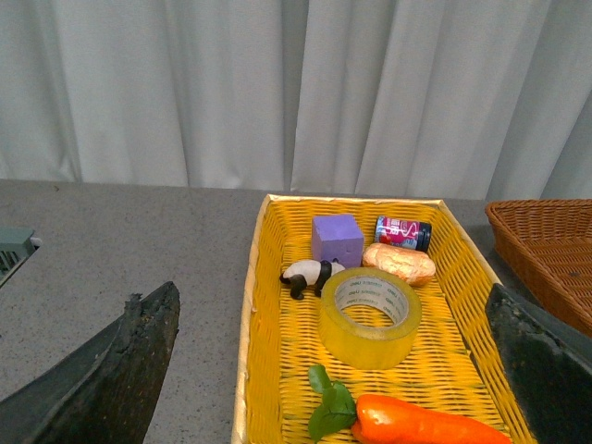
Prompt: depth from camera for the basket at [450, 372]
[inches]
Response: The basket at [450, 372] sits about 15.5 in away.

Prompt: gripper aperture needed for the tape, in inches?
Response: 4.2 in or so.

